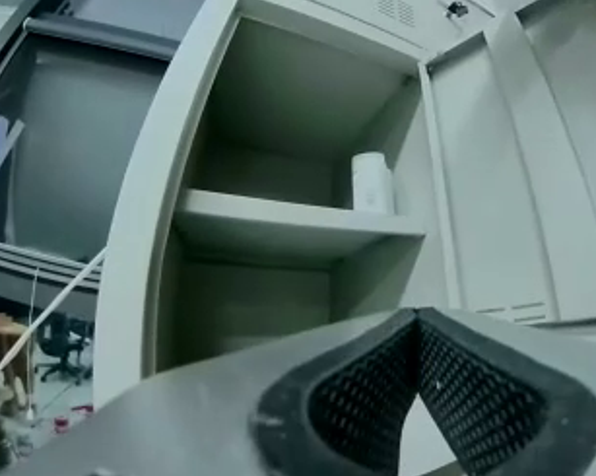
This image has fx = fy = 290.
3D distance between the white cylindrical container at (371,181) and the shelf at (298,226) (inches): 4.3
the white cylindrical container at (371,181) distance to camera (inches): 13.1
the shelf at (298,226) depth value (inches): 11.4
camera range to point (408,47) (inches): 12.4
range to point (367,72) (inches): 14.0
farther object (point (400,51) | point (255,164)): point (255,164)
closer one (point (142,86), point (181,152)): point (181,152)
